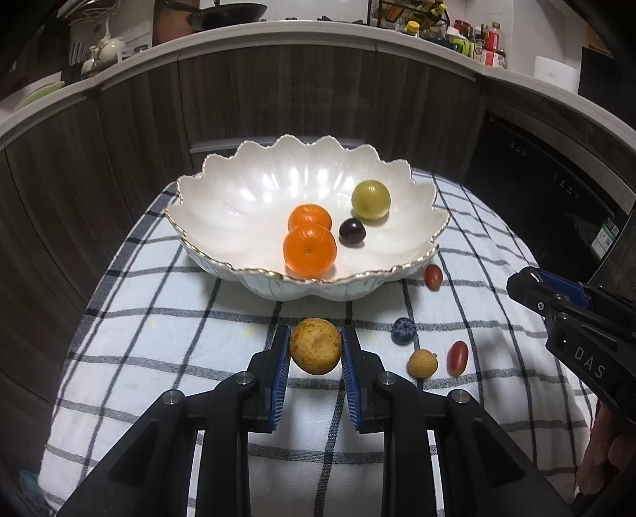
(1) I'm trying to figure out which is smaller in real life, the pale green round fruit located at [371, 199] or the small dark cherry-like fruit located at [352, 231]. Which is it? Format: JSON
Solution: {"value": "small dark cherry-like fruit"}
(2) With the camera as the reference point, is the pale green round fruit located at [371, 199] farther or closer than the small tan longan-like fruit located at [422, 363]? Format: JSON
Solution: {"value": "farther"}
(3) Which direction on screen, down or up, brings the small tan longan-like fruit located at [422, 363] to the pale green round fruit located at [371, 199]? Format: JSON
Solution: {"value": "up"}
(4) Is the small dark cherry-like fruit located at [352, 231] closer to the camera or farther from it than the small tan longan-like fruit located at [422, 363]? Format: JSON
Solution: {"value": "farther"}
(5) For horizontal centring in the photo, must the small red oval fruit located at [432, 276] travel left or right? Format: JSON
Solution: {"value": "left"}
(6) Which 3D move takes the pale green round fruit located at [371, 199] to the blueberry located at [404, 330], stated as camera left/right, up/down and forward/back distances? [cm] Positive means right and down and forward. Format: JSON
Solution: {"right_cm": 0.8, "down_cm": 12.8, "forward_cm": -8.0}
